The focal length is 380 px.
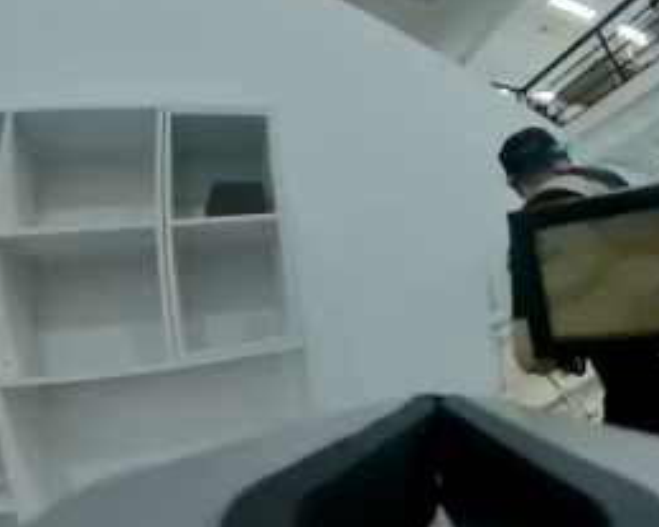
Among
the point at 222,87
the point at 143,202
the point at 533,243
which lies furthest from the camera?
the point at 222,87

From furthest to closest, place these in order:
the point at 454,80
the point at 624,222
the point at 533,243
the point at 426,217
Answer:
the point at 454,80 > the point at 426,217 > the point at 533,243 > the point at 624,222

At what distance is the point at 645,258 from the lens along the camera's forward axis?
0.169 meters

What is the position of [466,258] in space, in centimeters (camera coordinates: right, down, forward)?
(59.2, -1.4, 159.8)

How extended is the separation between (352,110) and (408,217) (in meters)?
0.531

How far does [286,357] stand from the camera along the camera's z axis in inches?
50.19

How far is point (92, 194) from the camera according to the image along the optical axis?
3.913 ft

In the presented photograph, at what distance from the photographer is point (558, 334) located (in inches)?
8.79

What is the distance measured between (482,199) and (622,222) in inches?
65.45

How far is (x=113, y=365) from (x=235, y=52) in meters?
1.226

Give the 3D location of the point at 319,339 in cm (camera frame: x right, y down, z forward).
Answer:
(-3.7, 25.7, 131.3)

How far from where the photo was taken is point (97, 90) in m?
1.243

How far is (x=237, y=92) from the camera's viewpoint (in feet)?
4.672

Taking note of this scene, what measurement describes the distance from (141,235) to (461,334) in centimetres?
119.6

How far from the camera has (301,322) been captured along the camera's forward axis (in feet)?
3.414

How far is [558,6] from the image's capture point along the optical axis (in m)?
3.727

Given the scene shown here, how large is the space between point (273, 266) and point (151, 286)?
388 mm

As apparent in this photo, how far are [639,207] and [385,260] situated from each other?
51.11 inches

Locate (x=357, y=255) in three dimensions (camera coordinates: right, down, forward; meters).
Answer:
(0.102, -0.027, 1.429)

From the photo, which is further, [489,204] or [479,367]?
[489,204]

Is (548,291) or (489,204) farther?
(489,204)

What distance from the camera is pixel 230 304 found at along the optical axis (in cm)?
124.3

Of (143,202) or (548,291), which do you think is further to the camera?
(143,202)
